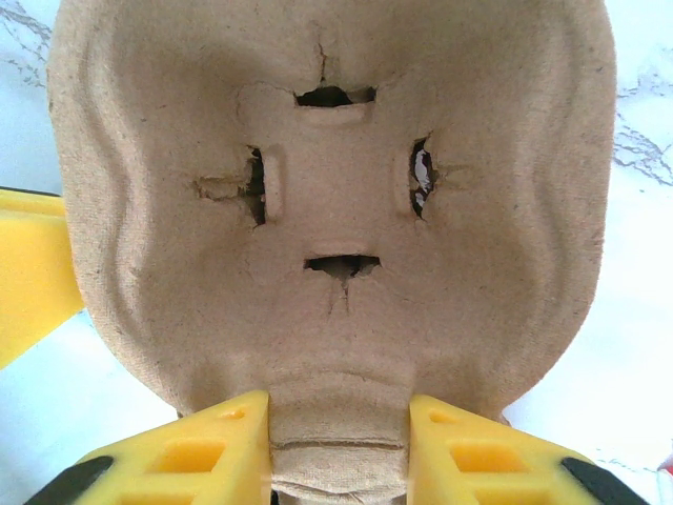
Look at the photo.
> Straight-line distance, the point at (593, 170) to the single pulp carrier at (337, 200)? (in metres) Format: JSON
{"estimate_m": 0.065}
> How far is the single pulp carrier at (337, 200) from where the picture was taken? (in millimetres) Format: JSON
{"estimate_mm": 121}
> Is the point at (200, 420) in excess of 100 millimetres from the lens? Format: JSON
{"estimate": false}
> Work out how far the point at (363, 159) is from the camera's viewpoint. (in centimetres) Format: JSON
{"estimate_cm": 11.9}
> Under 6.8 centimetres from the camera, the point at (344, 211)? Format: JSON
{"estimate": false}
